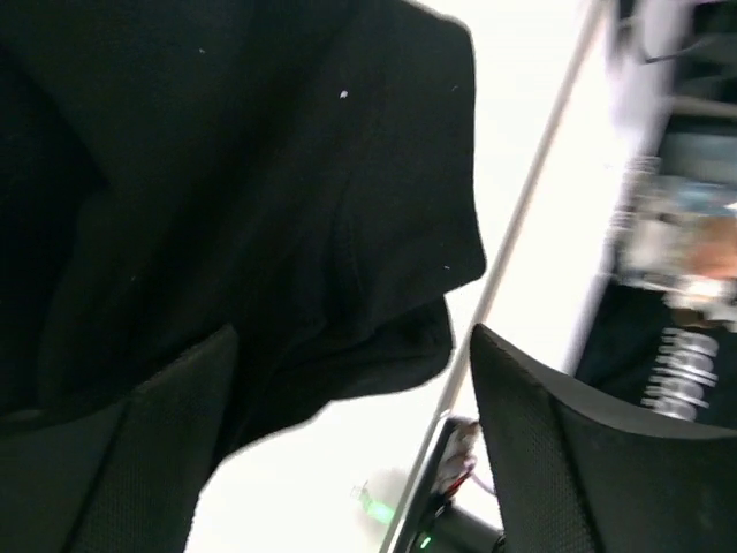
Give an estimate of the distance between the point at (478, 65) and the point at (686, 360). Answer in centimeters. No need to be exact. 102 cm.
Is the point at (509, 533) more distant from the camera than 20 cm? No.
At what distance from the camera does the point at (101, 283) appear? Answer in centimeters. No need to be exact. 11 cm.
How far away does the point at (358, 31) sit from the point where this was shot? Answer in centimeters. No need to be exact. 15 cm.
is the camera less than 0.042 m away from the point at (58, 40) No.
